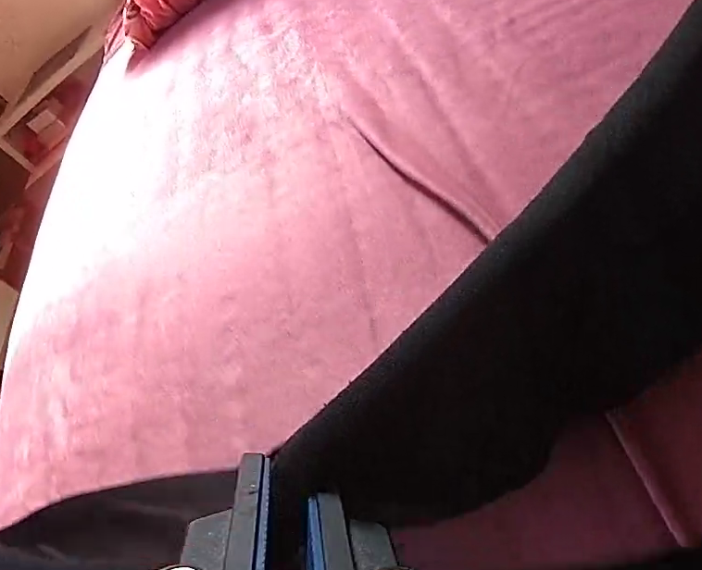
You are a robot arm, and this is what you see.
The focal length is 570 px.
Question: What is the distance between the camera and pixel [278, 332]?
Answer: Around 14.1 inches.

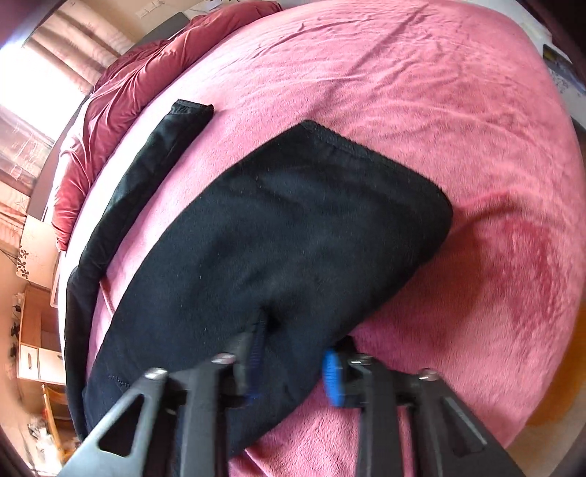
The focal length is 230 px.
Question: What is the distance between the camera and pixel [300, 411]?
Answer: Around 3.8 inches.

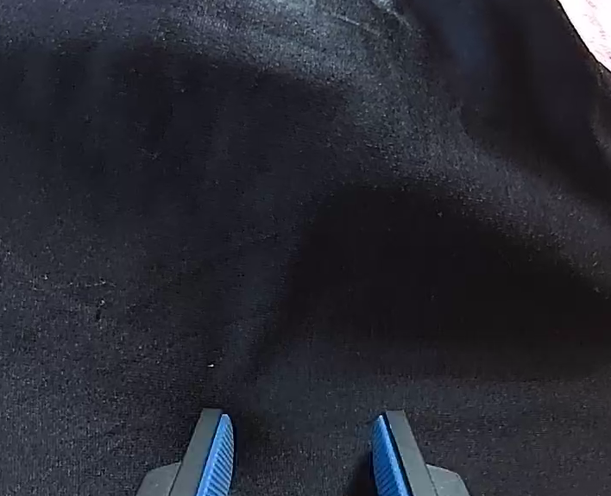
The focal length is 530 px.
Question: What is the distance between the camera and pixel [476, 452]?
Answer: Around 5.3 inches.

